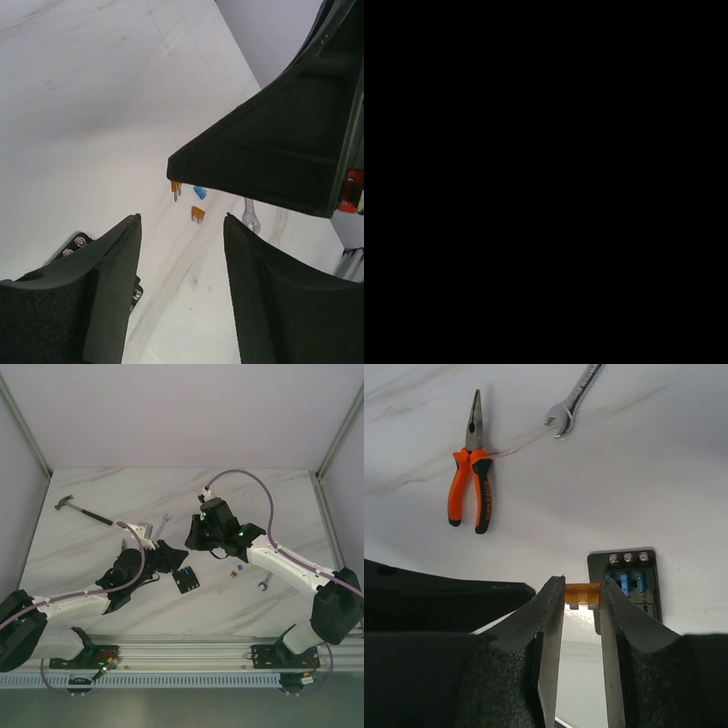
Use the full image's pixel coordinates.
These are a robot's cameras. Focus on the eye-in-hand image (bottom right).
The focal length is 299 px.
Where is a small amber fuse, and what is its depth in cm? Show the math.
Pixel: (584, 593)
Opposite edges: (583, 583), (583, 605)
Size in pixels = 605 - 583 = 22 px
Real size ≈ 1.1 cm
Depth = focal length · real size / size in pixels = 299 · 1.1 / 22 = 15.0 cm
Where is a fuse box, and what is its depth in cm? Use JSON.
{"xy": [636, 582], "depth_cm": 27.3}
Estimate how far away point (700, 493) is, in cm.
25.9
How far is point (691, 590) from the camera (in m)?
0.273
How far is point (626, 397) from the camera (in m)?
0.275
